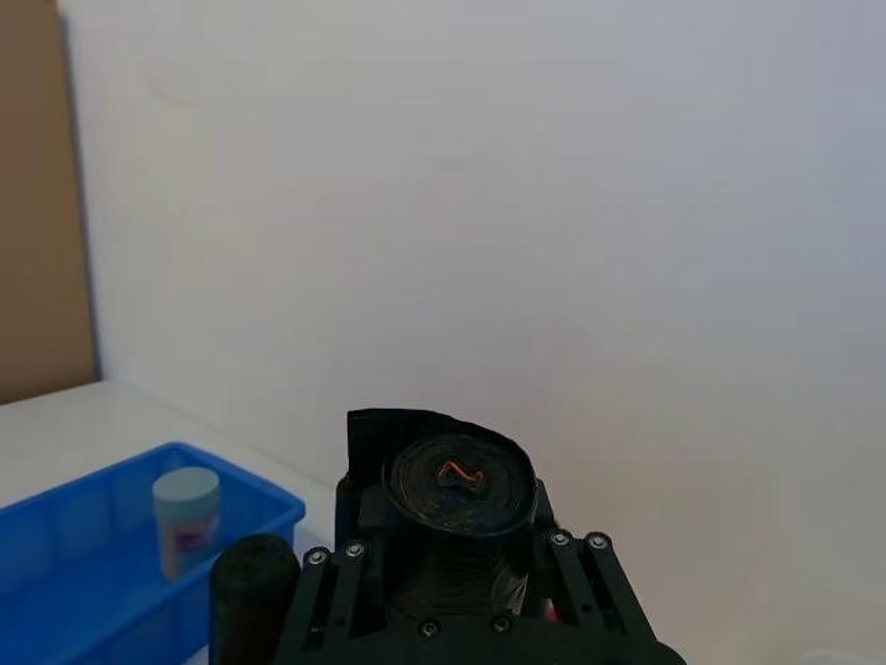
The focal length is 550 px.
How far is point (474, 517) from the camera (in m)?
0.13
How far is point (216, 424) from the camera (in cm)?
68.5
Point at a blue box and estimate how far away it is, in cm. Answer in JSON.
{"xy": [83, 583], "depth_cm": 43.3}
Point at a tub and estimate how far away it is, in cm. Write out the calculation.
Location: (187, 517)
Edge pixels: (157, 526), (218, 519)
Size in pixels = sqrt((218 - 157)**2 + (526 - 519)**2) = 61 px
True size ~ 4.6 cm
Depth = focal length * true size / size in pixels = 550 * 4.6 / 61 = 41.5 cm
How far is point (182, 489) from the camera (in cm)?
42.8
